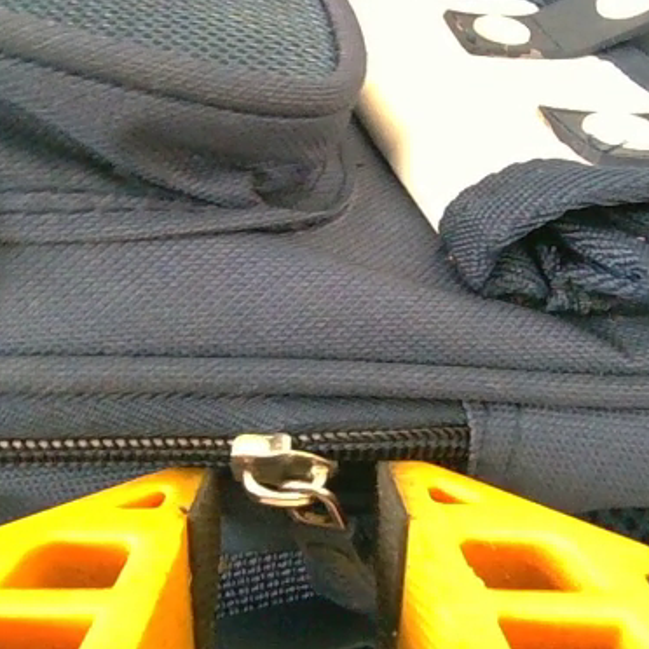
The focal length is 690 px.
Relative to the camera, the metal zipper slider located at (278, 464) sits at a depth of 9 cm.
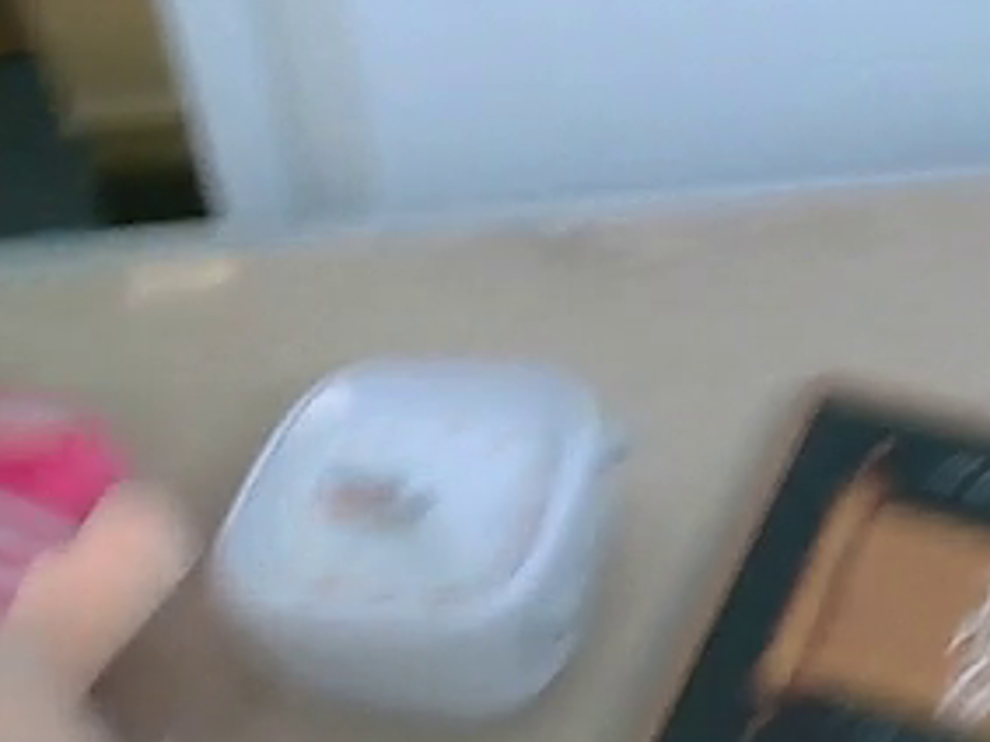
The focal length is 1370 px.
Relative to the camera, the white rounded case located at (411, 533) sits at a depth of 34 cm.
